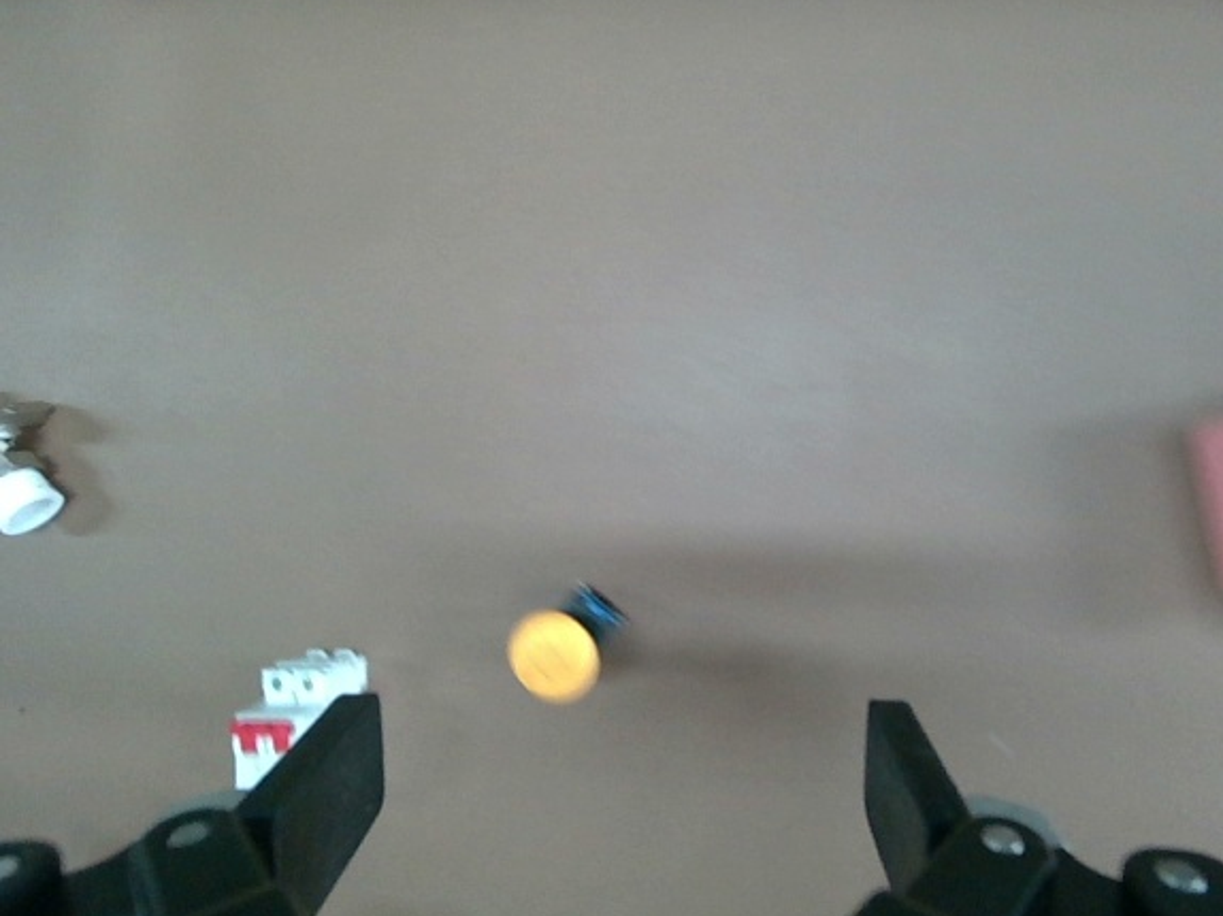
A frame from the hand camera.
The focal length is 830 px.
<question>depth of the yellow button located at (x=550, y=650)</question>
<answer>About 37.9 centimetres from the camera.</answer>
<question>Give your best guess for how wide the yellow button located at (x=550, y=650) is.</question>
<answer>I'd estimate 4.4 centimetres.</answer>
